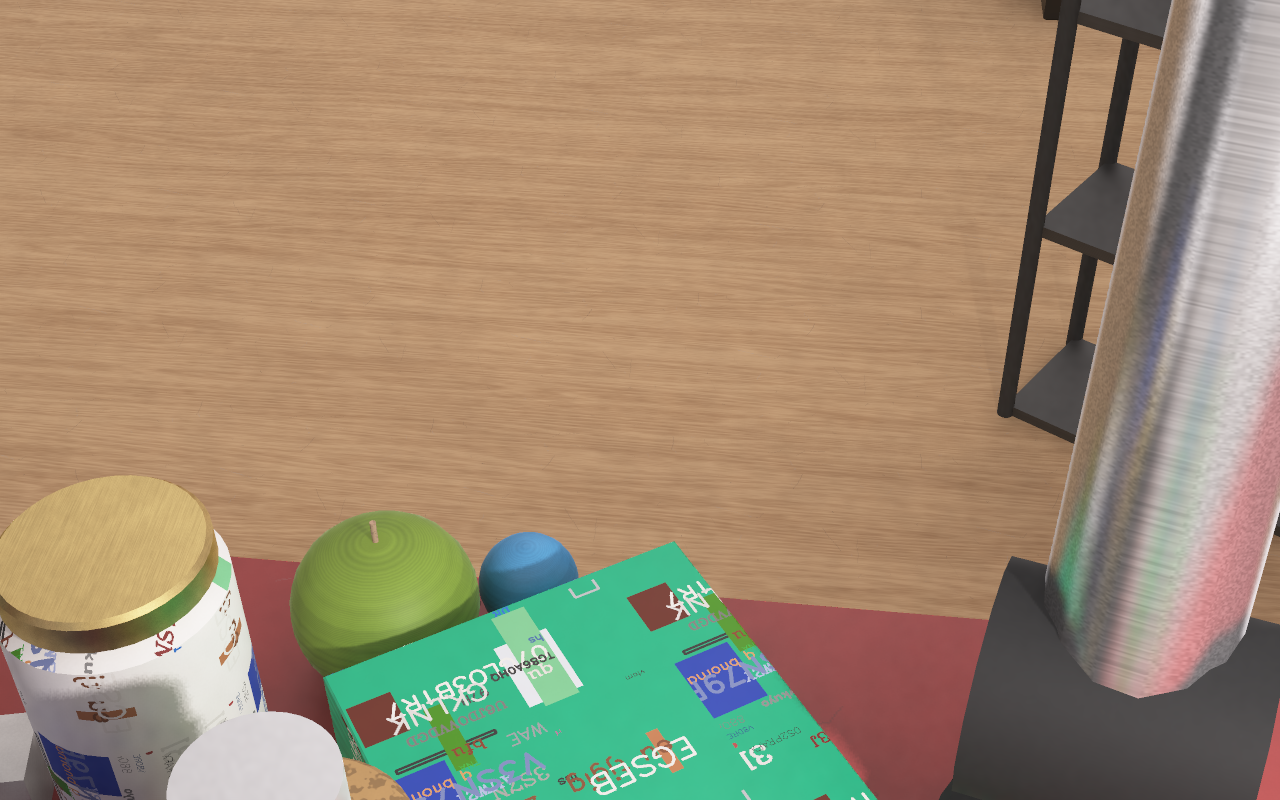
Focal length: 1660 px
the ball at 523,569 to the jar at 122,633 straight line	0.183 metres
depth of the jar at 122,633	0.553 metres
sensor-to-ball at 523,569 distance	0.687 metres
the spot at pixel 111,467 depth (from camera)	2.014 metres
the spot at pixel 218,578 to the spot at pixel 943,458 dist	1.507 metres
